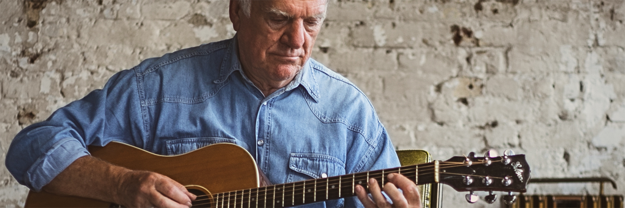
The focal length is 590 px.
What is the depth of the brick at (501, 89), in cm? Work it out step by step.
Opposite edges: (486, 83), (521, 92)
Real size ≈ 20.1 cm
Size in the image = √((521 − 486)² + (92 − 83)²) = 36 px
Distance = focal length × real size / size in the image = 590 × 20.1 / 36 = 329.4 cm
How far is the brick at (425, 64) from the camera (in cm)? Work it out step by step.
Opposite edges: (398, 67), (460, 68)
Real size ≈ 34.1 cm
Size in the image = √((460 − 398)² + (68 − 67)²) = 62 px
Distance = focal length × real size / size in the image = 590 × 34.1 / 62 = 324.5 cm
